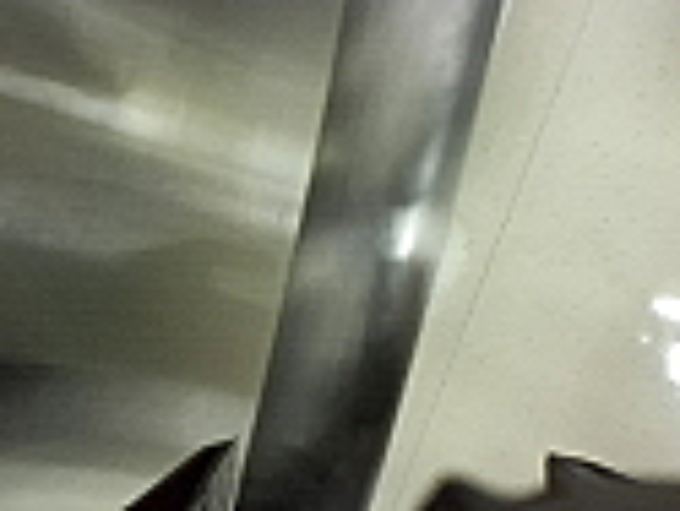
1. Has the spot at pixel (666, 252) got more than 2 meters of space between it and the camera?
no
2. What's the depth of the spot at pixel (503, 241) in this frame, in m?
0.824 meters
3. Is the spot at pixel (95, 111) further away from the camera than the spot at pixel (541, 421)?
no
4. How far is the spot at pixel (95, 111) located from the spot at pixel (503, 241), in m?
0.759 meters
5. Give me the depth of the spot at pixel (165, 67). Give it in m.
0.159 meters
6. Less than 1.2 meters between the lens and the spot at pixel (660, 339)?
yes
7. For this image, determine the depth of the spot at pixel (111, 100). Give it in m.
0.151 meters
